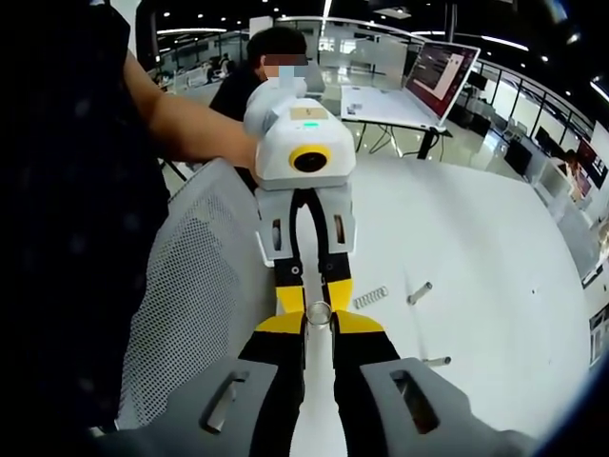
> Under 90 mm from the camera, the point at column 201, row 243? Reply YES or NO.
NO
> How far do you reckon the point at column 171, row 230 is from the point at column 201, row 243?
41 mm
> Tell me which of the point at column 367, row 271 and the point at column 171, row 230 is more distant from the lens.
the point at column 367, row 271
> Quick one: depth of the point at column 451, row 155?
2377 mm
> Let me check the distance from the point at column 367, row 271 to the point at column 206, row 155.
289 mm
> Is the point at column 348, row 91 nearer than 1100 mm to the camera or not? Reply YES or NO.
YES
> From this vantage point, how far off is the point at column 206, row 155?
228 mm
> Find the depth of the point at column 463, row 206.
419 mm
